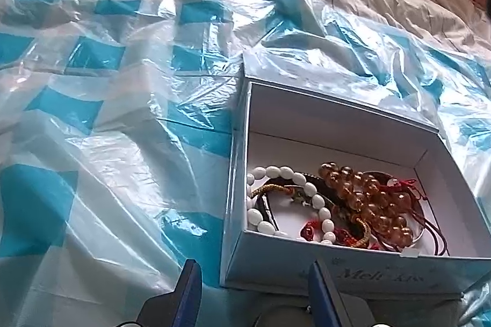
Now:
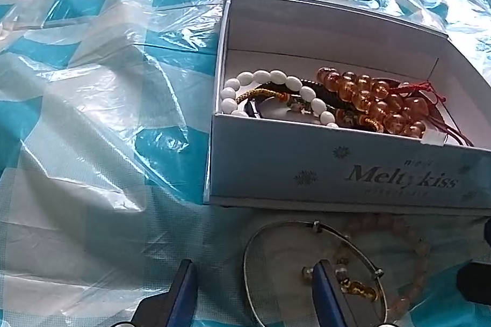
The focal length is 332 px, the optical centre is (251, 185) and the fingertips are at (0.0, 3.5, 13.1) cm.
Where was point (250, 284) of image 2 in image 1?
out of view
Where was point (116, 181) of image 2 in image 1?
[150, 263]
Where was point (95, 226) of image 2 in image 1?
[134, 302]
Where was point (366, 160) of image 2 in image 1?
[354, 266]
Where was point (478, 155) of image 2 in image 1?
[444, 261]
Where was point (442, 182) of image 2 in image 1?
[413, 278]
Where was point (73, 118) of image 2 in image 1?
[107, 198]
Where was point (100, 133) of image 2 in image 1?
[131, 216]
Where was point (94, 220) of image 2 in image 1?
[134, 298]
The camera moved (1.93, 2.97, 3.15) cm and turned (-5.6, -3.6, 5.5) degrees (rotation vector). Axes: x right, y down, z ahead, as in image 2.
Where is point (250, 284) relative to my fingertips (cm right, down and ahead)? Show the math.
Same point in image 1: out of view, so can't triangulate
Estimated depth ≈ 12.8 cm
Right of the camera = (x - centre x) · depth / focal length = (250 - 251) · 12.8 / 332 = 0.0 cm
Down from the camera = (y - centre y) · depth / focal length = (284 - 185) · 12.8 / 332 = 3.8 cm
From the fingertips = (right, down, depth) - fingertips = (0.0, 3.8, 12.8) - (0.0, 3.5, 13.1) = (0.0, 0.3, -0.3) cm
Is that point where the fingertips would close? yes
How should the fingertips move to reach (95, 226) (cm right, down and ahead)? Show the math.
Same point in image 1: (134, 302)
Lens distortion: significant, but it mostly cancels in the depth
Corrected for the turn = (134, 302) rotated by (5.6, 3.6, -5.5) degrees = (170, 274)
Disparity in x = 170 - 95 = 75 px
Pixels from centre = 170 - 251 = -81 px
Depth = (focal length · move right - pixels from centre · move ahead) / disparity = (332 · 1.93 - (-81) · 3.15) / 75 = (640.76 - (-255.15)) / 75 = 895.91 / 75 = 11.9 cm
Right of the camera ≈ -6.1 cm
Down from the camera ≈ 1.6 cm
From the fingertips = (right, down, depth) - fingertips = (-6.1, 1.6, 11.9) - (0.0, 3.5, 13.1) = (-6.1, -1.9, -1.2) cm
Is that point where the fingertips would close? no
